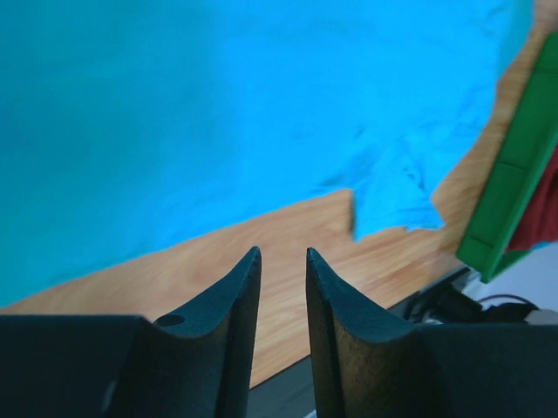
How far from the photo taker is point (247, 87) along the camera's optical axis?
19.9cm

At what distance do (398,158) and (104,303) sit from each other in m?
0.270

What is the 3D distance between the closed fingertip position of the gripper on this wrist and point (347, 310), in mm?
68

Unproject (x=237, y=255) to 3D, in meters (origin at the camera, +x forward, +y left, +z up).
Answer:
(0.253, 0.035, -0.033)

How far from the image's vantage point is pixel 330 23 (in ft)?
0.709

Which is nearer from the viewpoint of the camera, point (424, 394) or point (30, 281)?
point (424, 394)

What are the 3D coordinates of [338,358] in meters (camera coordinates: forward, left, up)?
(0.063, -0.010, -0.027)

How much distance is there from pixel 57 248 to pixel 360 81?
22.4cm

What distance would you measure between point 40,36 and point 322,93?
0.161 meters

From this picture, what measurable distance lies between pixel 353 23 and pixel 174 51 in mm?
127

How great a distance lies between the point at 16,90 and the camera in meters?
0.135

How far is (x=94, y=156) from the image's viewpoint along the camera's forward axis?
0.536ft

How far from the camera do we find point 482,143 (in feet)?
1.465

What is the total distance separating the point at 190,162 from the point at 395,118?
0.191 m

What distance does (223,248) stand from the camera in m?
0.242

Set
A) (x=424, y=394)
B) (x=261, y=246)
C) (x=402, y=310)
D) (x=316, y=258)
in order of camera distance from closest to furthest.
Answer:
(x=424, y=394), (x=316, y=258), (x=261, y=246), (x=402, y=310)

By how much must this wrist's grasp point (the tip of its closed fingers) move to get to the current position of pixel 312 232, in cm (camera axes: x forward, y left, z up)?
(14.9, -2.5, 0.2)

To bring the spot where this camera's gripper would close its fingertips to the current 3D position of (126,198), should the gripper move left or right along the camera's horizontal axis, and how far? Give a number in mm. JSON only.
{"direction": "left", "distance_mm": 84}

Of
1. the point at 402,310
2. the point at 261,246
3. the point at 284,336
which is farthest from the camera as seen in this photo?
the point at 402,310

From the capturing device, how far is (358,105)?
264 mm

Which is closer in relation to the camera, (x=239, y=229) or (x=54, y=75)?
(x=54, y=75)

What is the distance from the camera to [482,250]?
20.89 inches

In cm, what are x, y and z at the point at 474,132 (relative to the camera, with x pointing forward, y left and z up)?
(40.1, -22.6, 9.4)

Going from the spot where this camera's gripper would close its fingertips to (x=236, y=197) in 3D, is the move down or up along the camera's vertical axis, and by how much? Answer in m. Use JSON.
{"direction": "up", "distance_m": 0.030}

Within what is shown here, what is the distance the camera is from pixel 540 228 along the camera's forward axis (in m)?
0.531

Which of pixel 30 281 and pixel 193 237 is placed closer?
pixel 30 281

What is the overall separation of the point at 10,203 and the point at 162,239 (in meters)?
0.077
